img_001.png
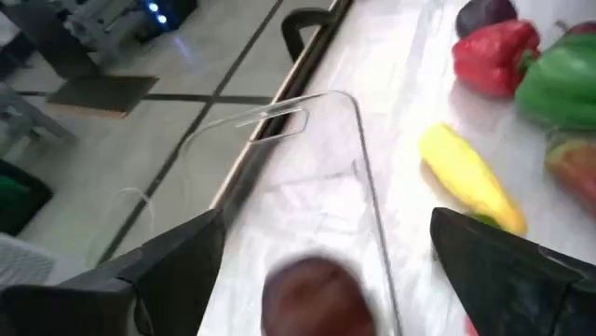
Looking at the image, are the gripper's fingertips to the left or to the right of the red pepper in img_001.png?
left
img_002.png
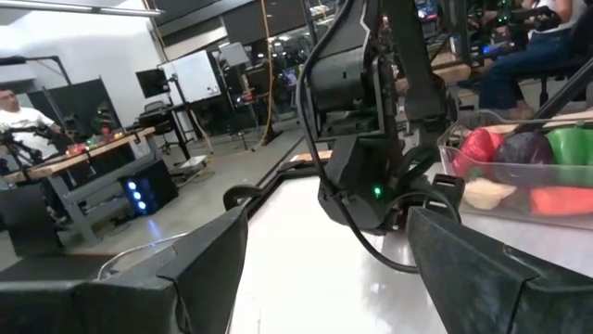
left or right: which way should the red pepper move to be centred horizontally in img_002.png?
left
